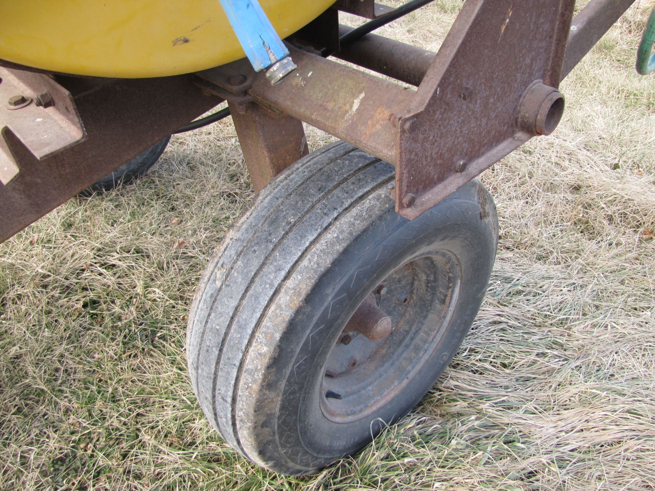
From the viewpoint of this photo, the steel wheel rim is 1.57 m away.
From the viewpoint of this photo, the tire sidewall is 1.21 m away.
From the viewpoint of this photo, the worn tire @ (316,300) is 1.18 m away.
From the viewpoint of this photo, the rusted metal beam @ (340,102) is 1.14 m away.
